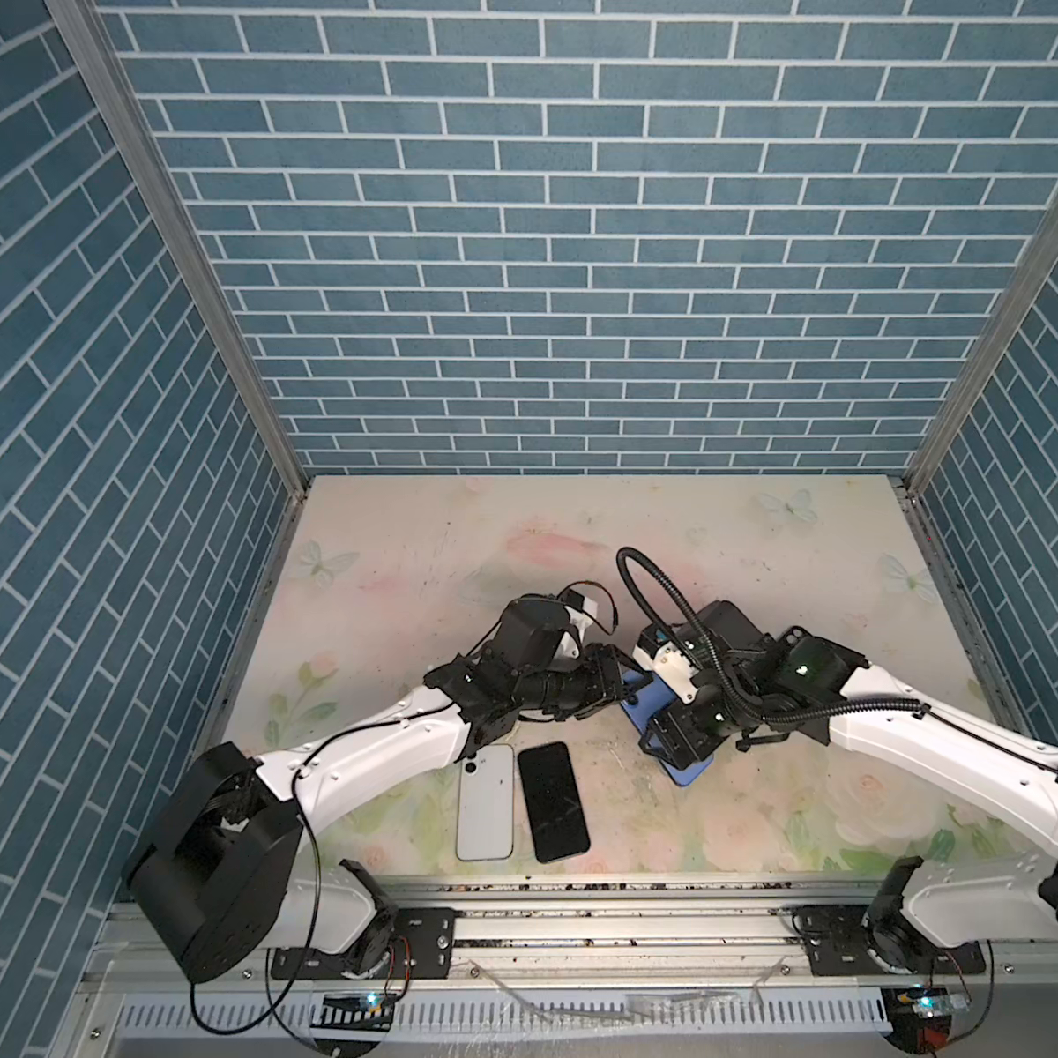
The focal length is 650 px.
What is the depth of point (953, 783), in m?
0.49
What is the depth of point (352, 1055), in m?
0.69
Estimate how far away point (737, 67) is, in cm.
75.6
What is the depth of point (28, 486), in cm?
66.0
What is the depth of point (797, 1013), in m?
0.71
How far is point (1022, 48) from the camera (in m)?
0.75
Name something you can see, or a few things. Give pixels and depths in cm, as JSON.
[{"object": "black phone screen up", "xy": [547, 775], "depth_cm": 89.3}]
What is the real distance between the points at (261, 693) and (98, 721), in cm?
22.4
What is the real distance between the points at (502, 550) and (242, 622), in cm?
44.9
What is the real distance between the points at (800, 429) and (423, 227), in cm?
72.1
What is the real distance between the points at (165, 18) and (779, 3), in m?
0.68
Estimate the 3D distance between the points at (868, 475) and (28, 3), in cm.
134.6
